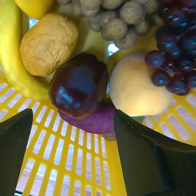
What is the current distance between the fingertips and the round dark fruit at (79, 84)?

5.8 centimeters

